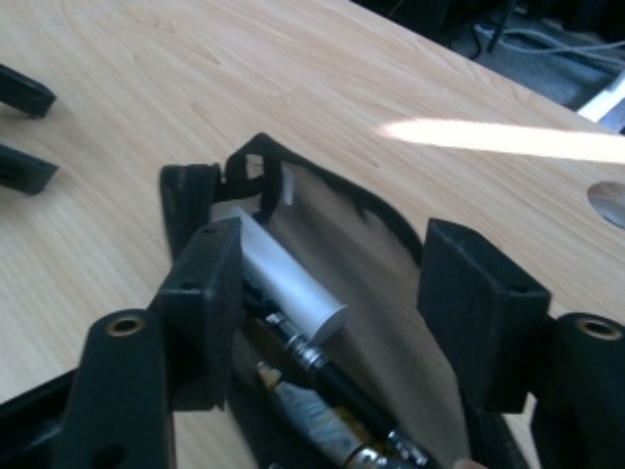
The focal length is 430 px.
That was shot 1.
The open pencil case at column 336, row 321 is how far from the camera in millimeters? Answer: About 212 millimetres from the camera.
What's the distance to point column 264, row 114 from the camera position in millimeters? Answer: Around 333 millimetres.
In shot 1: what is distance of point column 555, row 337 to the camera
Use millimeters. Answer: Point column 555, row 337 sits about 71 millimetres away.
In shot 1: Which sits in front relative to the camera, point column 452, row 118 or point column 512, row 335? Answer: I'd say point column 512, row 335.
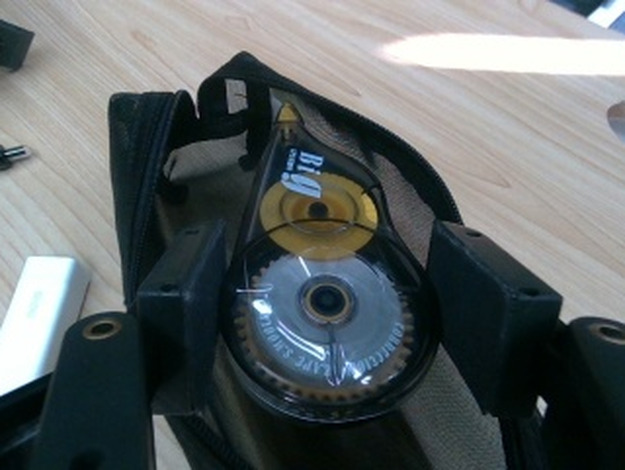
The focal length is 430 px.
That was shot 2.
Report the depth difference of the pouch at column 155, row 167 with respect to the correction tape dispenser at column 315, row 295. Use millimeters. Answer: 28 millimetres more distance.
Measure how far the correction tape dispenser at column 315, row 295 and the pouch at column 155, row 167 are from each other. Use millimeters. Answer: It's about 63 millimetres.
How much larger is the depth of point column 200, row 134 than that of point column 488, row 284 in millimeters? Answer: 109 millimetres farther.
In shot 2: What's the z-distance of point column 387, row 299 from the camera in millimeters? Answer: About 92 millimetres from the camera.
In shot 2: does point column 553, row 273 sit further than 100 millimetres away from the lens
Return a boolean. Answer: true
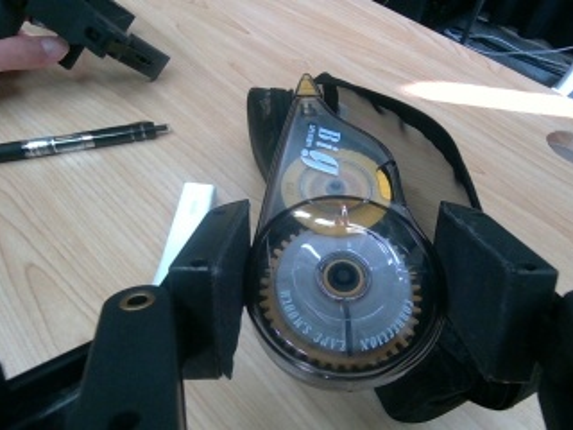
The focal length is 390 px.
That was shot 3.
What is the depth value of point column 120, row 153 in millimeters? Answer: The camera is 283 millimetres from point column 120, row 153.
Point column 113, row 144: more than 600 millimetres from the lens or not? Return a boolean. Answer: false
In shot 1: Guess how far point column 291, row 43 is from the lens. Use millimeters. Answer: Its depth is about 406 millimetres.
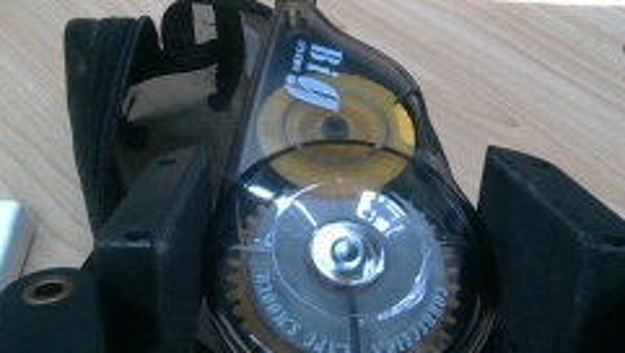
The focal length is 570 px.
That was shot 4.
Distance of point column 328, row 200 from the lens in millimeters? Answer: Somewhere near 92 millimetres.
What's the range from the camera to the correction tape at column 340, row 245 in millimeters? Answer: Approximately 89 millimetres.
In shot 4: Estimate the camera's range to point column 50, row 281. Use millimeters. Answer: I'd estimate 67 millimetres.
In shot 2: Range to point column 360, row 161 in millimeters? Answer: Depth: 130 millimetres.
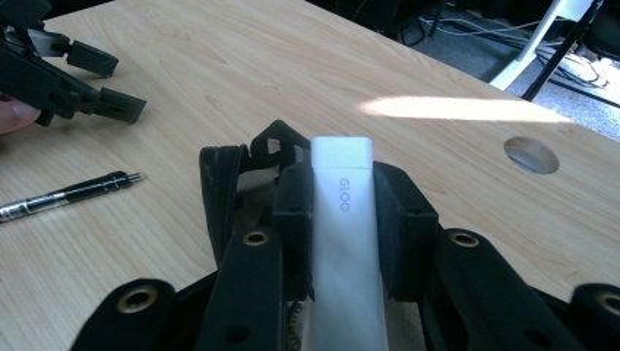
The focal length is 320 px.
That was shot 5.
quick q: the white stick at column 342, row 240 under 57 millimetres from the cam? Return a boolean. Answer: false
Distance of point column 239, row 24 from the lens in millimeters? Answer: Depth: 431 millimetres.
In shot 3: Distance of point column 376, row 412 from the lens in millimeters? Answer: Maybe 185 millimetres.
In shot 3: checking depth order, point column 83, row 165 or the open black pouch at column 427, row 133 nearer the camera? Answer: It's the open black pouch at column 427, row 133.
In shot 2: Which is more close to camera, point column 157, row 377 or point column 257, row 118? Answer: Point column 157, row 377, I think.
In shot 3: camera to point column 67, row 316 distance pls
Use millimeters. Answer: Roughly 204 millimetres from the viewpoint.
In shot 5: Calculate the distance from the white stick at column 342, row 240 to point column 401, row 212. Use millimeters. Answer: I'd say 23 millimetres.
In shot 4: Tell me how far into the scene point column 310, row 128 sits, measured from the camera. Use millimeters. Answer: Roughly 109 millimetres from the viewpoint.
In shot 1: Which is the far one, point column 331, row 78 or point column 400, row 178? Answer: Point column 331, row 78, I'd say.
